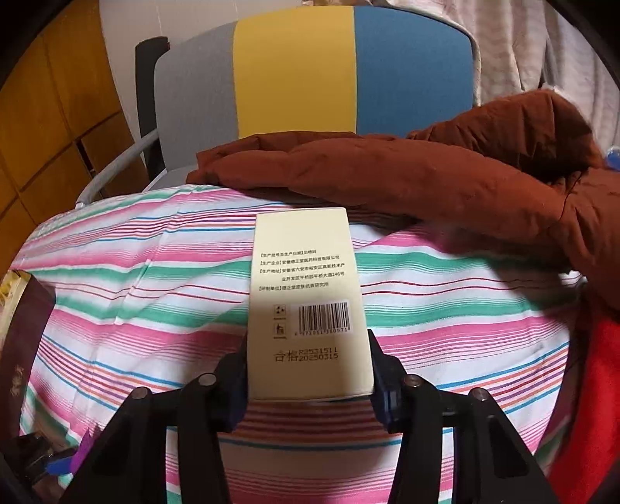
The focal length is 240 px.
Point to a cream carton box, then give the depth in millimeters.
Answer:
[308,295], 102 millimeters

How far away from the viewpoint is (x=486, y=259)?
0.170m

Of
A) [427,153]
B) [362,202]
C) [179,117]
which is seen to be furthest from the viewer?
[179,117]

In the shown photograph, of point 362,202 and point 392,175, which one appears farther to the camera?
point 362,202

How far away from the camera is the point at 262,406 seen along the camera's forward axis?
12.0cm

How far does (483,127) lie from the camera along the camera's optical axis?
0.173 meters

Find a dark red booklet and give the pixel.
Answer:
[23, 341]

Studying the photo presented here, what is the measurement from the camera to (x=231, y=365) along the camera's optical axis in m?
0.086

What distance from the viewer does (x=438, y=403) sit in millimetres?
61

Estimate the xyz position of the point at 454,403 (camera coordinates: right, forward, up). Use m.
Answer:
(0.053, 0.064, -0.048)

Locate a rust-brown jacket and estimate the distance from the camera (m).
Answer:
(407, 171), 0.140 m

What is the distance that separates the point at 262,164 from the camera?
21.2 cm

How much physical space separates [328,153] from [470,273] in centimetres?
15.0

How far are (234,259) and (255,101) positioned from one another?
66.5cm

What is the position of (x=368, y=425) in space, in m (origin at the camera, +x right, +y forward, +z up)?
(0.033, 0.109, -0.085)

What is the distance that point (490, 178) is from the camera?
0.376 ft

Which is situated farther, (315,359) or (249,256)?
(249,256)

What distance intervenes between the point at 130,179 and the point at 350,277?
5.000ft

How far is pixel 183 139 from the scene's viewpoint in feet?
2.293

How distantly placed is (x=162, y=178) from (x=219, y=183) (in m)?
0.755
